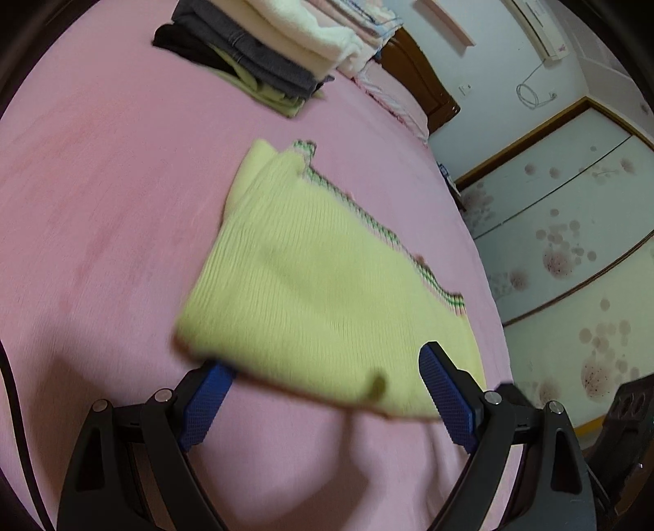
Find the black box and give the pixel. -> There isn't a black box in this view.
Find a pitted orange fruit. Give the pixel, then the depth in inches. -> The camera can't see the pitted orange fruit from here.
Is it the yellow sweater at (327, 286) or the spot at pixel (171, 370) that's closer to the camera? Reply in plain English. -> The spot at pixel (171, 370) is nearer.
